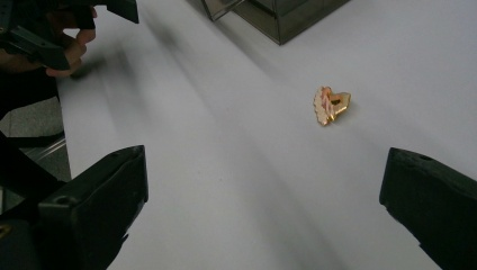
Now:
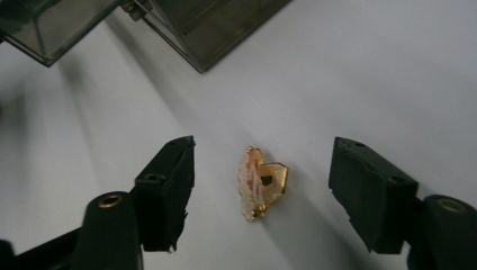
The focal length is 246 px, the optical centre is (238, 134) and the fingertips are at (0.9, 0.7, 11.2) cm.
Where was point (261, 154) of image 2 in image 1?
[331, 90]
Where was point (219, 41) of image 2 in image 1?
[293, 26]
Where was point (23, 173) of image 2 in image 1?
[139, 101]
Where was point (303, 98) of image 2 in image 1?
[354, 63]
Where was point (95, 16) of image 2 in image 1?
out of view
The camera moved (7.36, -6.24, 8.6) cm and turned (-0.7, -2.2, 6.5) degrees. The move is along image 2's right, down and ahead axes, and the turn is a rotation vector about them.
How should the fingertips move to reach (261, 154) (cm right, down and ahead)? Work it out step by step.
In image 1: (331, 90)
Lens distortion: small
Corrected for the turn = (331, 90) rotated by (0.7, 2.2, -6.5) degrees = (336, 75)
Parallax in y = 75 - 154 = -79 px
Pixels from centre = 75 - 134 = -59 px
Depth = (focal length * move down - pixels from centre * move ahead) / parallax = (246 * (-6.24) - (-59) * 8.6) / (-79) = (-1535.04 - (-507.4)) / (-79) = -1027.64 / (-79) = 13.0 cm
Right of the camera = (x - centre x) * depth / focal length = (261 - 238) * 13.0 / 246 = 1.2 cm
Down from the camera = (y - centre y) * depth / focal length = (154 - 134) * 13.0 / 246 = 1.1 cm
Offset = (right, down, depth) - fingertips = (1.2, 1.1, 13.0) - (0.9, 0.7, 11.2) = (0.3, 0.4, 1.8) cm
Between the fingers? no
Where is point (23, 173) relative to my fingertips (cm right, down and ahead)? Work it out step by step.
In image 1: (139, 101)
Lens distortion: small
Corrected for the turn = (139, 101) rotated by (0.7, 2.2, -6.5) degrees = (146, 109)
Parallax in x = 146 - 23 = 123 px
Pixels from centre = 146 - 238 = -92 px
Depth = (focal length * move right - pixels from centre * move ahead) / parallax = (246 * 7.36 - (-92) * 8.6) / 123 = (1810.56 - (-791.2)) / 123 = 2601.76 / 123 = 21.2 cm
Right of the camera: about -18.8 cm
Down from the camera: about 3.4 cm
Offset = (right, down, depth) - fingertips = (-18.8, 3.4, 21.2) - (0.9, 0.7, 11.2) = (-19.7, 2.7, 10.0) cm
Between the fingers? no
